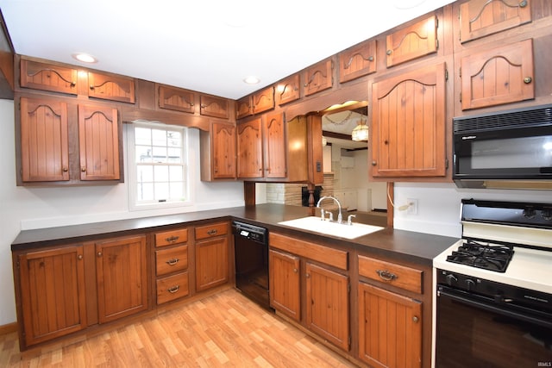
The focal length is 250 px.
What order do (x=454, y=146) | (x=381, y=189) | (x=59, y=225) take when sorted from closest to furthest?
(x=454, y=146) → (x=59, y=225) → (x=381, y=189)

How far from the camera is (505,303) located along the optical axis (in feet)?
3.74

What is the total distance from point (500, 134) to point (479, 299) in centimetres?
84

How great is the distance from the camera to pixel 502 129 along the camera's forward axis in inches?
51.4

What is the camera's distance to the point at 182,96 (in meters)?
2.94

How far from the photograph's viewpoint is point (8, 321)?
2.24 meters

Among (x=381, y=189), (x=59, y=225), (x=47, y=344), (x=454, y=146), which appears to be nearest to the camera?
(x=454, y=146)

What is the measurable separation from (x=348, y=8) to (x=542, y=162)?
1.37m

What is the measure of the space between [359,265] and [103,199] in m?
2.61

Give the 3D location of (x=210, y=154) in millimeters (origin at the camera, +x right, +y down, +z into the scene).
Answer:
(-821, -370, 3188)

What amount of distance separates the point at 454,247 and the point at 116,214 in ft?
10.1

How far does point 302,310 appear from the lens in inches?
84.4

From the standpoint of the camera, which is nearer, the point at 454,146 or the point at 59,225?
the point at 454,146

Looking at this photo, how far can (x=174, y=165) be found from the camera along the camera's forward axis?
324 cm

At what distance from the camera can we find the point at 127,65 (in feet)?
7.58

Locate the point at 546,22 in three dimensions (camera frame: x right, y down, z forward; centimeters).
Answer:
(134, -80, 125)

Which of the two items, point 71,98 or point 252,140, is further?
point 252,140

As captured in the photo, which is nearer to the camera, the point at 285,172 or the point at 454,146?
the point at 454,146

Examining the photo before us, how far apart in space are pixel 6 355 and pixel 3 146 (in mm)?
1694

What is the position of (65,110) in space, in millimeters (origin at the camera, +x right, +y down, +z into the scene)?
(-1866, -649, 2236)

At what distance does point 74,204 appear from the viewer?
252cm

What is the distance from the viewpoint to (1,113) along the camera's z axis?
218 centimetres

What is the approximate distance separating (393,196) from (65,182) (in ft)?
9.45
